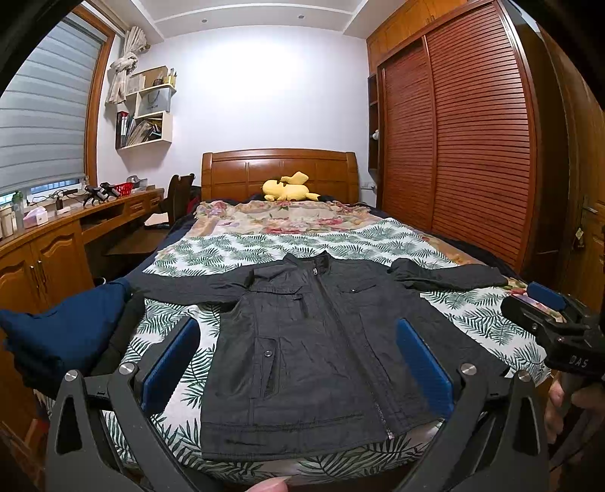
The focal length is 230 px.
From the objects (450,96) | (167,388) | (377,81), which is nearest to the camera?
(167,388)

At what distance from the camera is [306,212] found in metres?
1.578

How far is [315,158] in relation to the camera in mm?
1894

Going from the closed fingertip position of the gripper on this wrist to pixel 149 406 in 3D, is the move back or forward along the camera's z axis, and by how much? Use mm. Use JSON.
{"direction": "back", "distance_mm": 72}

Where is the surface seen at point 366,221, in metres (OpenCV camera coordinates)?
(0.405, -0.204, 1.296)

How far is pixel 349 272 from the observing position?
0.680m

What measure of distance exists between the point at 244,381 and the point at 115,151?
7.010ft

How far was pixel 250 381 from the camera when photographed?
29.5 cm

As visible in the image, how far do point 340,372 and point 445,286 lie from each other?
0.439 meters

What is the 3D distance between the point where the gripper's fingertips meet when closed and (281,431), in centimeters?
19.2

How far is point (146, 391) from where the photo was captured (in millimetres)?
61

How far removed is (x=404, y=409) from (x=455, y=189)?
110.0cm

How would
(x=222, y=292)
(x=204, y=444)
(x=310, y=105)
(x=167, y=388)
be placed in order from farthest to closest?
(x=310, y=105) → (x=222, y=292) → (x=204, y=444) → (x=167, y=388)

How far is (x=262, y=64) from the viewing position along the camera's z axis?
5.105 feet

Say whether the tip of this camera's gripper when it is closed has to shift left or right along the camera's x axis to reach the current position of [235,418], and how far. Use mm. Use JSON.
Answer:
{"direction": "left", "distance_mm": 74}

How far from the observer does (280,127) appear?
1811 millimetres

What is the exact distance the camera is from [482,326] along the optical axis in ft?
1.277

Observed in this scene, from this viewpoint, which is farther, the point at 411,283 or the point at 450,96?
the point at 450,96

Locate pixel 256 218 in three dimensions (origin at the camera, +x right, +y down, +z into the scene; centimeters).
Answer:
(-25.0, -23.7, 144.9)

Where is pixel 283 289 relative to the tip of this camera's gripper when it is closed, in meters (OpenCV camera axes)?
(-0.029, 0.046, 0.436)

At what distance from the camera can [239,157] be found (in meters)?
1.806

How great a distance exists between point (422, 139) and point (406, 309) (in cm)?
116.9

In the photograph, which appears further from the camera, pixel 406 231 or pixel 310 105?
pixel 310 105

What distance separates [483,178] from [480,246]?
11.99 inches

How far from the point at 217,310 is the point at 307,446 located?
14.42 inches

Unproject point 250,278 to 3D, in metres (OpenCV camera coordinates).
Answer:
(-0.119, 0.057, 0.608)

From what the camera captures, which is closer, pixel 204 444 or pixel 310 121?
pixel 204 444
